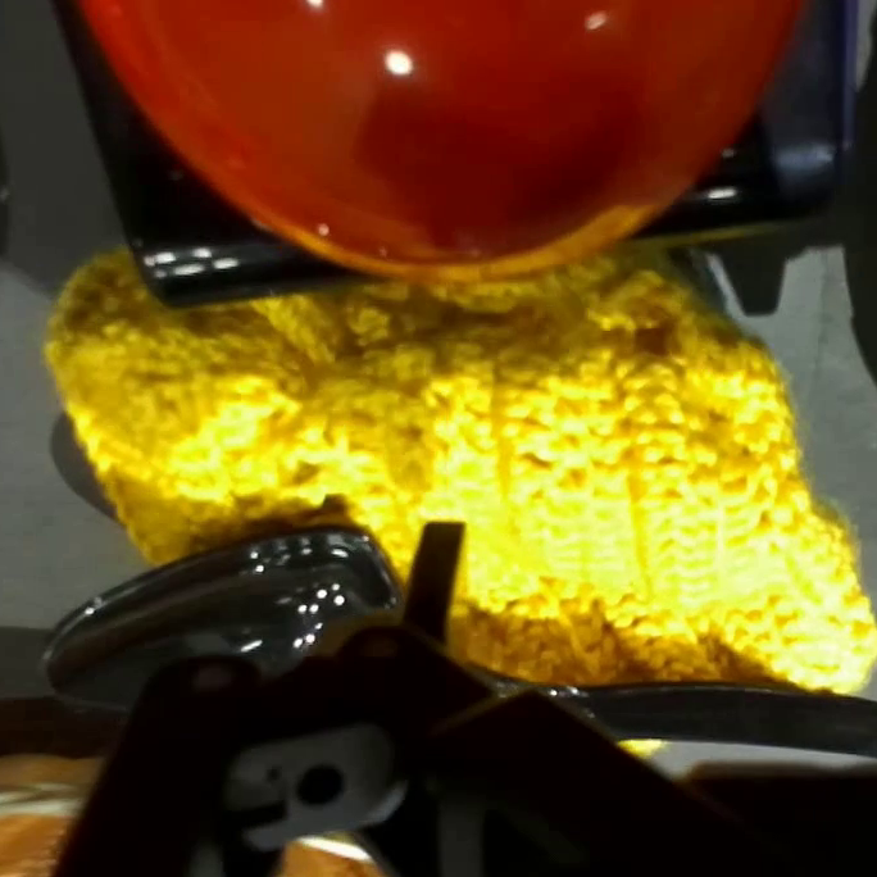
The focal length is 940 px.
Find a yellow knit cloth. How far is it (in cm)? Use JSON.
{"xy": [545, 408], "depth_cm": 18.2}
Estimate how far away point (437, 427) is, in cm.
18.3
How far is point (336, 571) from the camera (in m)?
0.209
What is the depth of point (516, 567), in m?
0.219
